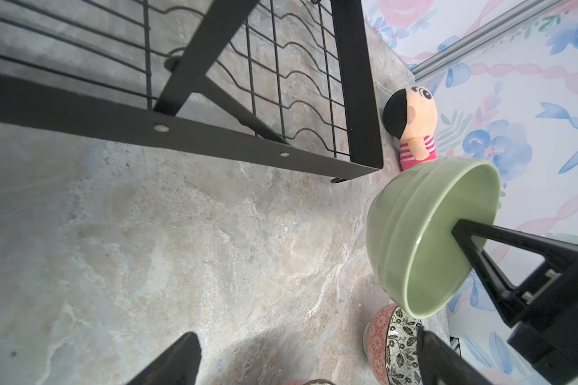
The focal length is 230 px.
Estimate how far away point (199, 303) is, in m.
0.20
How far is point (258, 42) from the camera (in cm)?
27.4
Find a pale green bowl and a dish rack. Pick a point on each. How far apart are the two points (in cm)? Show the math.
Pale green bowl: pixel (453, 176), depth: about 14.1 cm
Dish rack: pixel (43, 92), depth: about 10.7 cm
Difference across the image: about 21.4 cm
Depth difference = 14.1 - 10.7 = 3.4 cm
Straight-line distance = sqrt(difference across the image^2 + depth difference^2) = sqrt(21.4^2 + 3.4^2) = 21.7 cm
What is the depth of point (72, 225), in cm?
15.2
